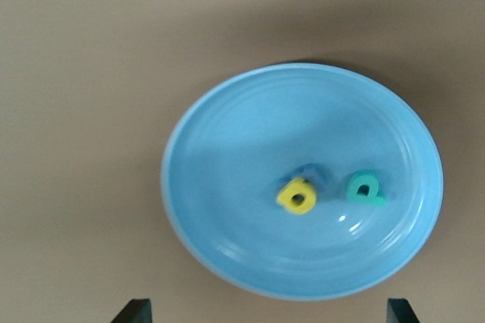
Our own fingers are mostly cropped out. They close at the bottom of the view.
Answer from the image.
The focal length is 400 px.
Q: I'd like the distance from the camera to the blue plate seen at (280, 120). Report lengths in centimetres. Number only.
A: 27.9
Q: Is the gripper pointing at the blue plate tightly enough, meaning within 5 centimetres? (yes/no)
A: No.
